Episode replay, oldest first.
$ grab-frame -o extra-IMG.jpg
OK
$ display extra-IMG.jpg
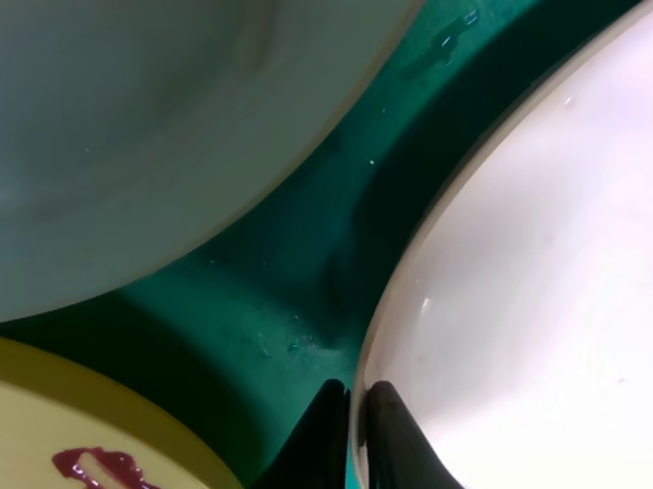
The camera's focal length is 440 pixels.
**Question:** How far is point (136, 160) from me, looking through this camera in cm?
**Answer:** 7.9 centimetres

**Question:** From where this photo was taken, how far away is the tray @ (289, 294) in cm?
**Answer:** 9.8 centimetres

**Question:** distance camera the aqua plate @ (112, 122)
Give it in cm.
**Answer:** 7.8 centimetres

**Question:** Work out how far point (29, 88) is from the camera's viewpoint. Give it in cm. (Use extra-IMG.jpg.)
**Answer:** 7.6 centimetres

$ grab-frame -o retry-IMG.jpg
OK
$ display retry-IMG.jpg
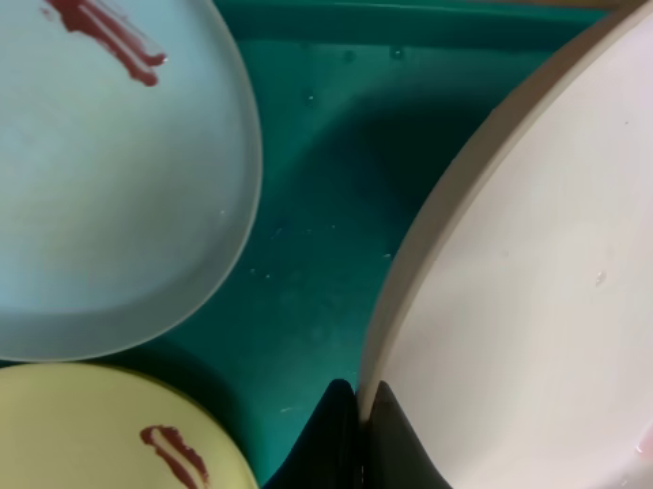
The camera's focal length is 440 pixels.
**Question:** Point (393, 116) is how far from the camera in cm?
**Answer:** 20.1 centimetres

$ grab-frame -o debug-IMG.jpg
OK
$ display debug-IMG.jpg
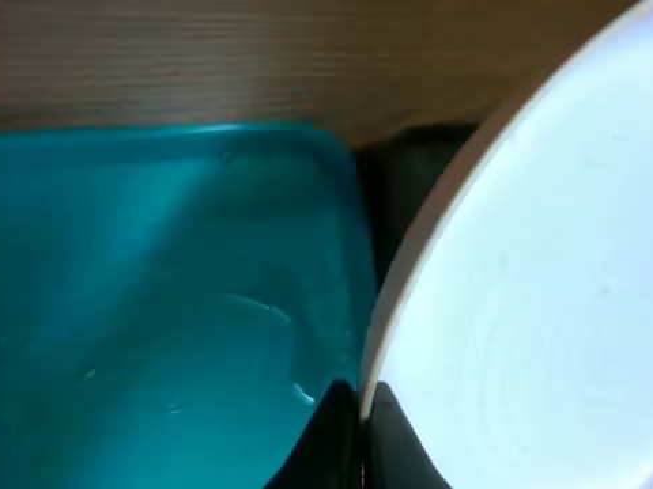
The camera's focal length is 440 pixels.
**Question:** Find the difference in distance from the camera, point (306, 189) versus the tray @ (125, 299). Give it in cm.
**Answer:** 3.5 centimetres

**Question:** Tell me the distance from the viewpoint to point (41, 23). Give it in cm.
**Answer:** 20.1 centimetres

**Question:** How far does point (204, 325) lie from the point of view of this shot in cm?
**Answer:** 24.0 centimetres

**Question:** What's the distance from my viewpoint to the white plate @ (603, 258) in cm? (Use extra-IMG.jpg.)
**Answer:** 9.8 centimetres

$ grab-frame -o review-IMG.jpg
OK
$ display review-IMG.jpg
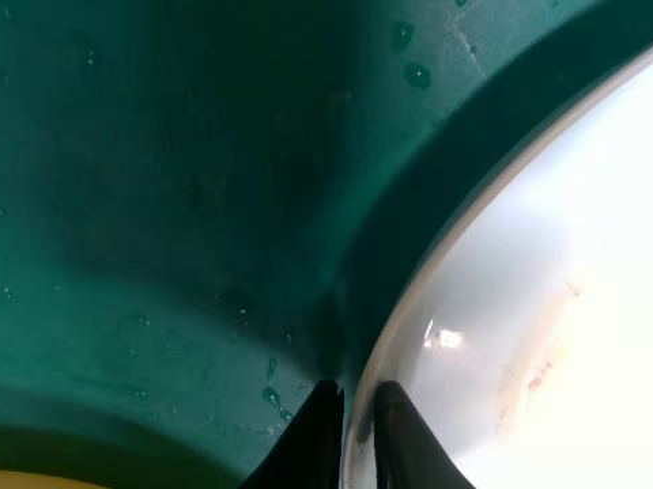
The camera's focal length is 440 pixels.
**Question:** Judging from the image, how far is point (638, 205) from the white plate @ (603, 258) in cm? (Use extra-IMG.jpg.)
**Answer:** 1.4 centimetres

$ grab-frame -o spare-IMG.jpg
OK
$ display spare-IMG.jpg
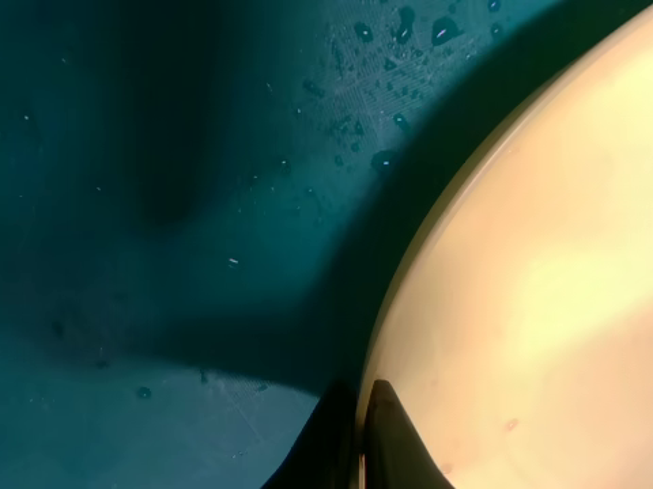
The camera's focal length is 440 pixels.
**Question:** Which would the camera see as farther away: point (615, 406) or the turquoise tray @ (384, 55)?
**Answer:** point (615, 406)

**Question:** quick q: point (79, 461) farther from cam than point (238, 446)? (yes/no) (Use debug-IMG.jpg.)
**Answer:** no

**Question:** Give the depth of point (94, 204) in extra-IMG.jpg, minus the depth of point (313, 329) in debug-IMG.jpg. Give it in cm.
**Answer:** -18.7 centimetres

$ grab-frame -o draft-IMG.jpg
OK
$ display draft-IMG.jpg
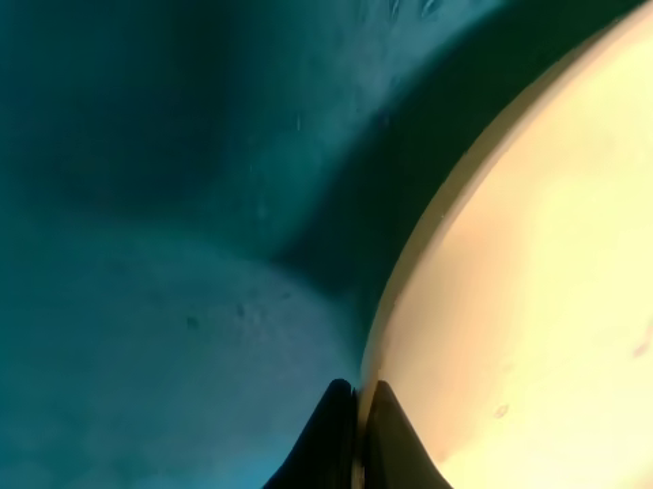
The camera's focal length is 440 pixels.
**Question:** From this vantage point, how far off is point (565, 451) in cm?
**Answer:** 10.9 centimetres

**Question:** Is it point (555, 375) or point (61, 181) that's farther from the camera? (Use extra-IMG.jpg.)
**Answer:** point (555, 375)

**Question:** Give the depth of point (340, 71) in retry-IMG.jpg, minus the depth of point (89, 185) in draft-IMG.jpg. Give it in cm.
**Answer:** 10.0 centimetres

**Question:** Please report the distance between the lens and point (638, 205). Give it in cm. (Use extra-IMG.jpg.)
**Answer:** 9.3 centimetres

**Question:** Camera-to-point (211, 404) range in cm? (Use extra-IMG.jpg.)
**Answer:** 11.2 centimetres

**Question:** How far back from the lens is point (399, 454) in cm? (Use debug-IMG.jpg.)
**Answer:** 6.2 centimetres

